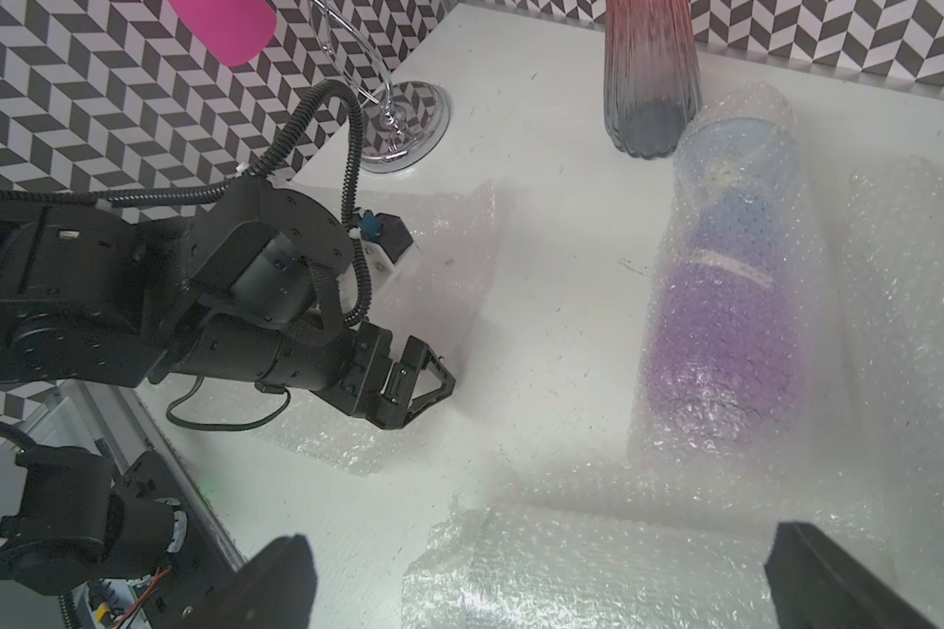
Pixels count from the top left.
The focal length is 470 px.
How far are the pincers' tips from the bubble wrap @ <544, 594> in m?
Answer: 0.205
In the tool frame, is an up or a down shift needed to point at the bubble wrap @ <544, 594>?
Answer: down
